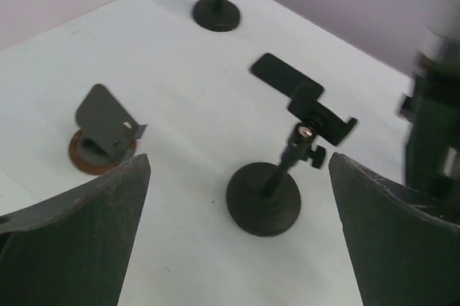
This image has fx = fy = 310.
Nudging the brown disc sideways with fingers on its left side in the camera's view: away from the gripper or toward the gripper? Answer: toward the gripper
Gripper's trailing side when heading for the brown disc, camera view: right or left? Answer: right
